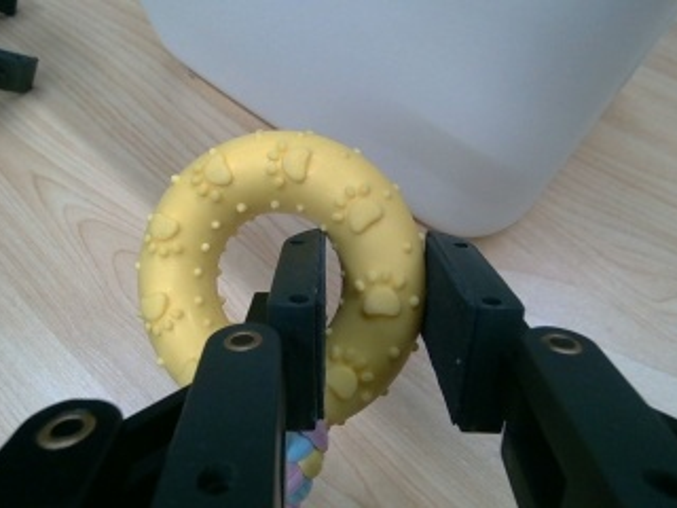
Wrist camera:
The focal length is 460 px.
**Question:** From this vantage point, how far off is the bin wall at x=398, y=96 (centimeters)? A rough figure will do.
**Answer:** 17

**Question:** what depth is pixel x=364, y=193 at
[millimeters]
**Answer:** 95

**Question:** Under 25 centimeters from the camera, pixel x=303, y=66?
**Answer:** yes

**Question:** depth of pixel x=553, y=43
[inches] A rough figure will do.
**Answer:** 5

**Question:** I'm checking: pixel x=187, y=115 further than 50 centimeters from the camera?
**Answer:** no

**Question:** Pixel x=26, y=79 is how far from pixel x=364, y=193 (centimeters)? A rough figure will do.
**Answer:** 28

